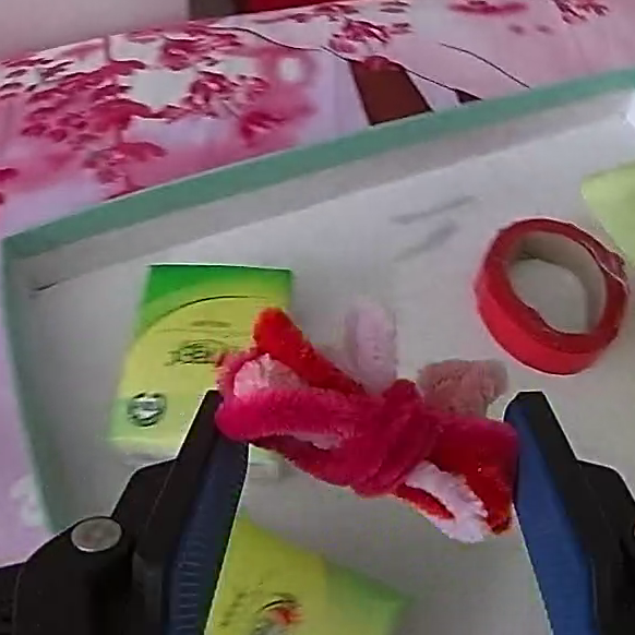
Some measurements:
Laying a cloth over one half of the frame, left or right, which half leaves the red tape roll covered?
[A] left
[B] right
B

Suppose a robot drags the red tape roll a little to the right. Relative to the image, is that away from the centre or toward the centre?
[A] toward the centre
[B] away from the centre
B

